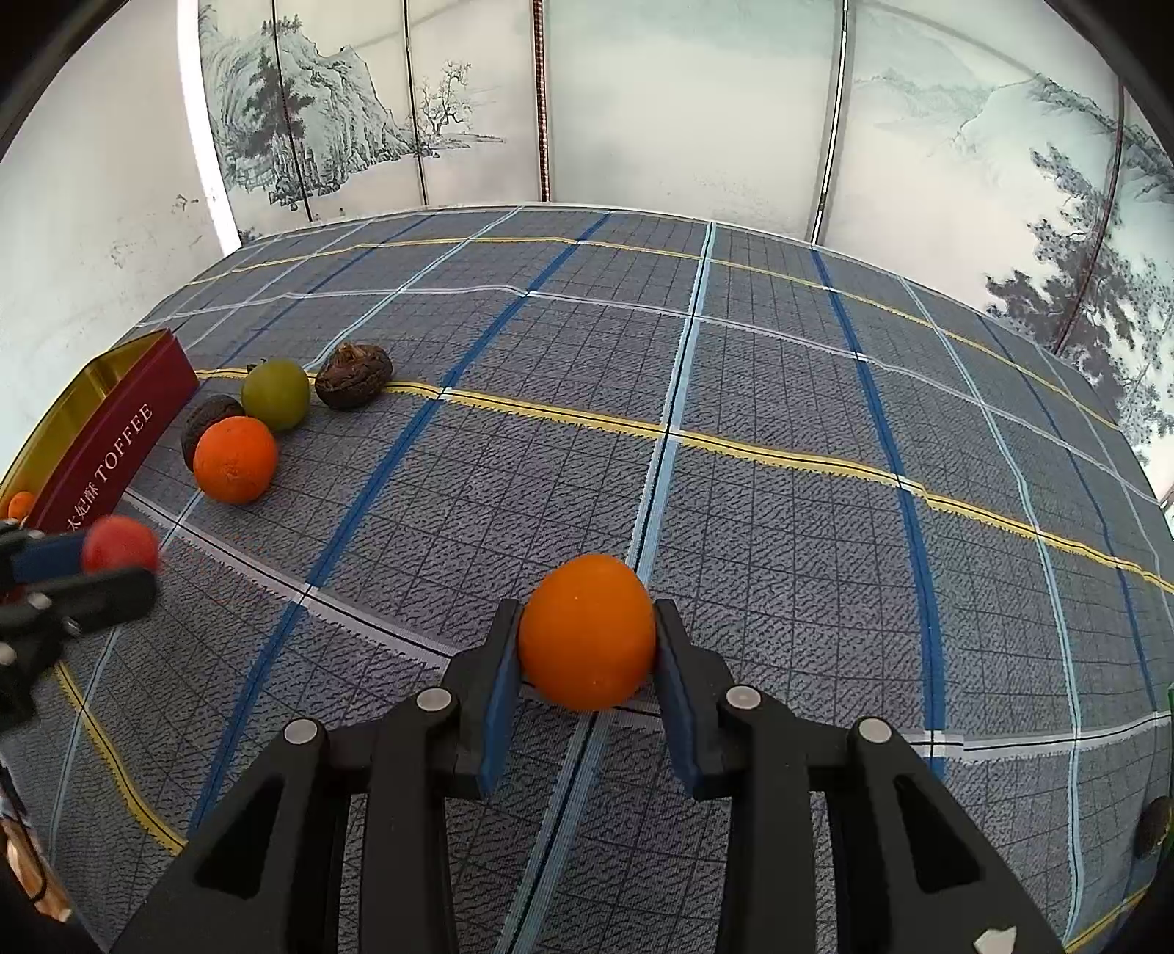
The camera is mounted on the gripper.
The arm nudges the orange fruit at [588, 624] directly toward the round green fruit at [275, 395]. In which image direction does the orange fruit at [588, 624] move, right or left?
left
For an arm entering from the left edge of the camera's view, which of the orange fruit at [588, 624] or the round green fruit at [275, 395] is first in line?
the round green fruit
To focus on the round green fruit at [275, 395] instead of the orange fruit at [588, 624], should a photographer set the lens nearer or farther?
farther
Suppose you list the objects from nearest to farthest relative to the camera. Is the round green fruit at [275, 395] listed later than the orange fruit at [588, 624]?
yes
